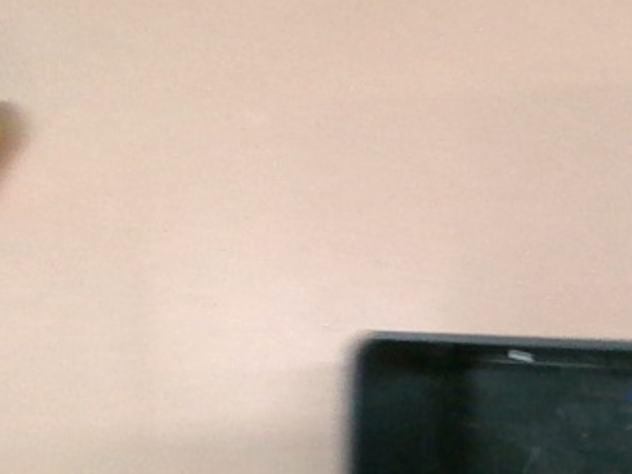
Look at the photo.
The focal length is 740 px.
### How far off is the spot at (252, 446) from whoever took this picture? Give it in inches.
17.4 inches from the camera.

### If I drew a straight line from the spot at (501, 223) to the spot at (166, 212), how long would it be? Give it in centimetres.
21.6 centimetres or so.

